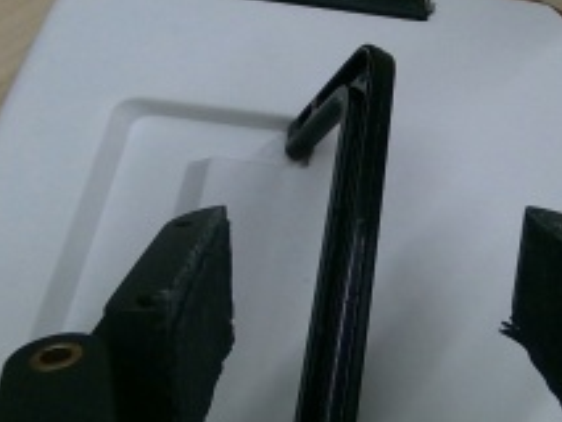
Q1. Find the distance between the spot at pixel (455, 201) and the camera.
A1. 15.9 cm.

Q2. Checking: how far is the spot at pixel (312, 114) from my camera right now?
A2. 15.1 cm.

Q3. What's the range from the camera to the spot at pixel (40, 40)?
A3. 18.5 cm.

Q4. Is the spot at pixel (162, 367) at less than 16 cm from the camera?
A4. Yep.

